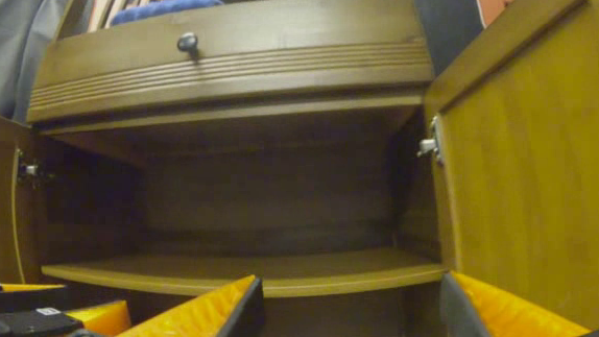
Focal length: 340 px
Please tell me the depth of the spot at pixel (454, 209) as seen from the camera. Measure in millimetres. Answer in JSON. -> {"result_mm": 300}
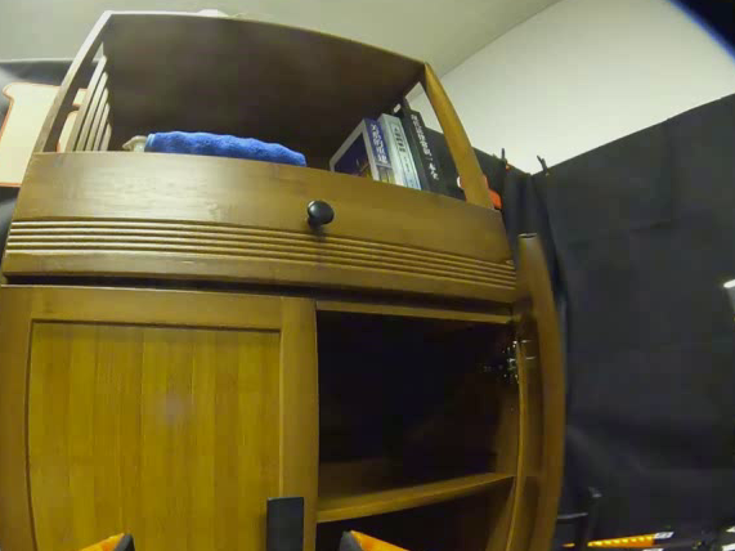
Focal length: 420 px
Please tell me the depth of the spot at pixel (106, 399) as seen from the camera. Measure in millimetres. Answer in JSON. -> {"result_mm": 241}
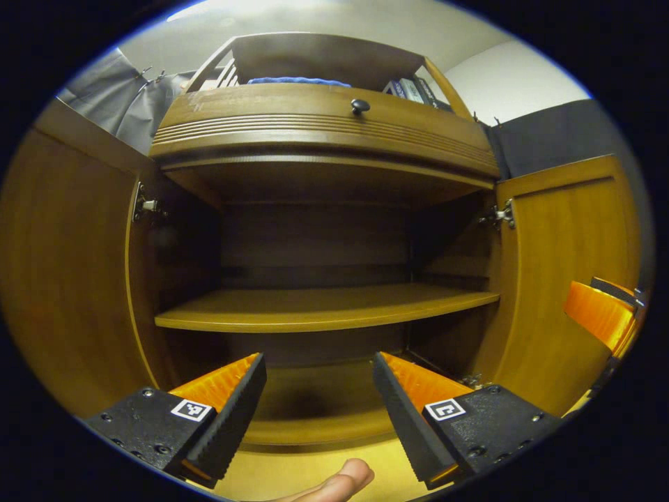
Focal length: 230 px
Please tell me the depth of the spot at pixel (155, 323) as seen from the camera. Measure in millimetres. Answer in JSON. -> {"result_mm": 189}
